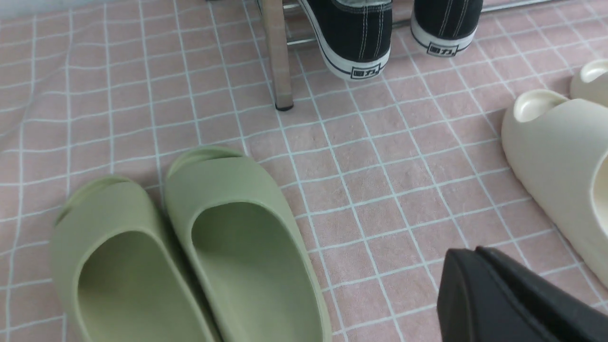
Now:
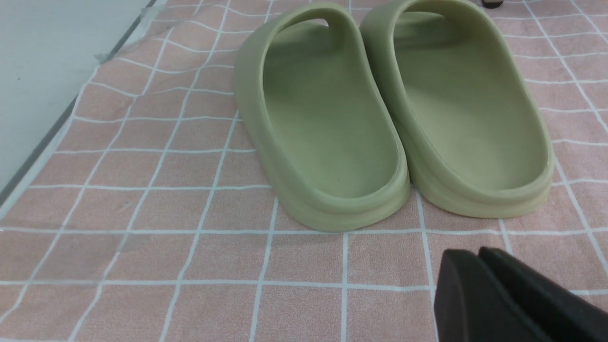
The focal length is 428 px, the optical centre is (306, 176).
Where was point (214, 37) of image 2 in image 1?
[17, 194]
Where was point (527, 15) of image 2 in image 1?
[315, 118]
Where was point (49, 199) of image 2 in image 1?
out of view
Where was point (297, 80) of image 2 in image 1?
[115, 268]
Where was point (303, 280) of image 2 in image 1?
out of view
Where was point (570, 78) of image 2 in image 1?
[347, 201]
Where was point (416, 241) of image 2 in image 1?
out of view
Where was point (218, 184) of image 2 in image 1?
out of view
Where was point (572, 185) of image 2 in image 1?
[347, 332]
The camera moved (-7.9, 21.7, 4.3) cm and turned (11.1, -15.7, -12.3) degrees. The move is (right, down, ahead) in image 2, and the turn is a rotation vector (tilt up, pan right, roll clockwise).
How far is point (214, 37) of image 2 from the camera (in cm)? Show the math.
Same point in image 1: (17, 194)
Lens distortion: small
Without the rotation = (17, 194) rotated by (-11.1, 15.7, 12.3) degrees = (155, 227)
Disparity in y = 227 − 37 = 190 px
Pixels from centre = 227 − 176 = 51 px
Depth = (focal length × move down − pixels from centre × move ahead) / disparity = (428 × 21.7 − 51 × 4.3) / 190 = (9287.6 − 219.3) / 190 = 9068.3 / 190 = 47.7 cm
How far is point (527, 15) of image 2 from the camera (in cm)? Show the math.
Same point in image 1: (315, 118)
Lens distortion: small
Without the rotation = (315, 118) rotated by (-11.1, 15.7, 12.3) degrees = (439, 217)
Disparity in y = 217 − 15 = 202 px
Pixels from centre = 217 − 176 = 41 px
Depth = (focal length × move down − pixels from centre × move ahead) / disparity = (428 × 21.7 − 41 × 4.3) / 202 = (9287.6 − 176.3) / 202 = 9111.3 / 202 = 45.1 cm
